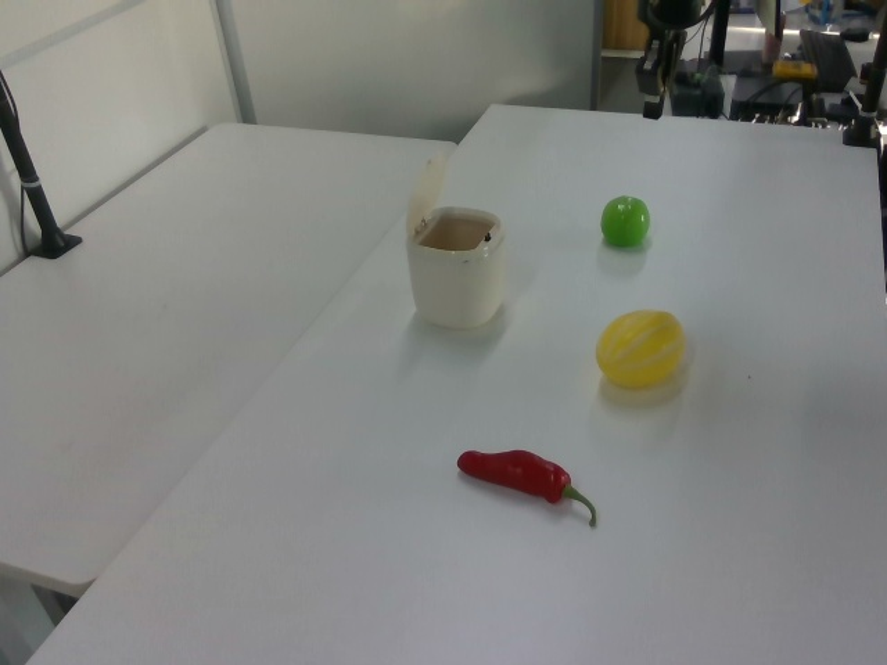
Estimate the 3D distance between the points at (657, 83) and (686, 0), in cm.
9.8
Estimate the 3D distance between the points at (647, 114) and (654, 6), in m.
0.148
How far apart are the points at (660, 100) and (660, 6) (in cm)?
13.2
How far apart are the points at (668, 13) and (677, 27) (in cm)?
2.0
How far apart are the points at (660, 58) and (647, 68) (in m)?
0.027
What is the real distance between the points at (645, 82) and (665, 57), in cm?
3.8
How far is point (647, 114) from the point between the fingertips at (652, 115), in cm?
1.4
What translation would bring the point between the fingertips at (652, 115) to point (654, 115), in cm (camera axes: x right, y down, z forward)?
0.0, 0.4, -1.5
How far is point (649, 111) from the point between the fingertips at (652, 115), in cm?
1.7
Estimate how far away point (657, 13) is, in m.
0.974
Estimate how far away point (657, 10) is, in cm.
97.2
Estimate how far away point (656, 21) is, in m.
0.980
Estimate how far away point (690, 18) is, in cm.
97.8
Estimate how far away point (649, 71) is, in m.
0.996
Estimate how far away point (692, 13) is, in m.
0.974
